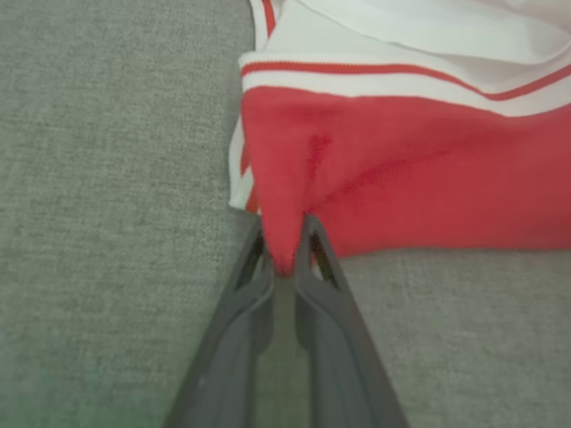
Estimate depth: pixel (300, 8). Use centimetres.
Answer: 15.7 centimetres
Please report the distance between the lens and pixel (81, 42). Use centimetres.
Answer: 13.8 centimetres
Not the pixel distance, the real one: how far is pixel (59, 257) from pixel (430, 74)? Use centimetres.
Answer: 12.1 centimetres
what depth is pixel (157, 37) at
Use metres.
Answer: 0.147 metres
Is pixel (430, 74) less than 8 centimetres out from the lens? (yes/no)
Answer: No
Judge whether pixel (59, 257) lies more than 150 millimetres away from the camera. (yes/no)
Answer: No
